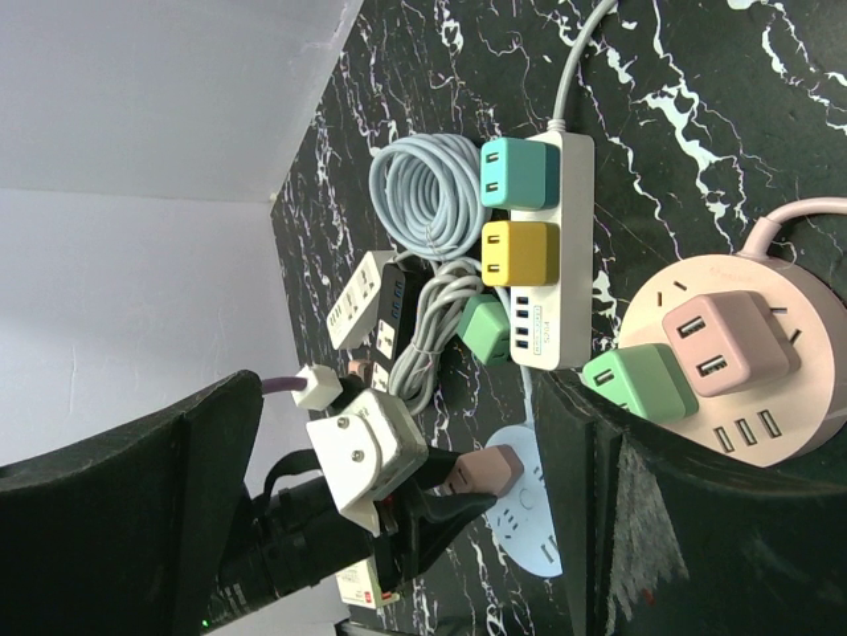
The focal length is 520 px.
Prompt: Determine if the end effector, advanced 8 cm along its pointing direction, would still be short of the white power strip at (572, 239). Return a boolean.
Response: true

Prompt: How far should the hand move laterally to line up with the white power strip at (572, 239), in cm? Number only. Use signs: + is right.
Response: 10.8

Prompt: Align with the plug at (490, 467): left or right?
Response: right

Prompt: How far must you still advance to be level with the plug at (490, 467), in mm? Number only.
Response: 73

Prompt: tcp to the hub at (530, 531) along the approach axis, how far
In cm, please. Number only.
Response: 3.9

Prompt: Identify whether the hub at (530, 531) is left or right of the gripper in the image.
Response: right

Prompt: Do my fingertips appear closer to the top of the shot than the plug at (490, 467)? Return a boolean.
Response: true

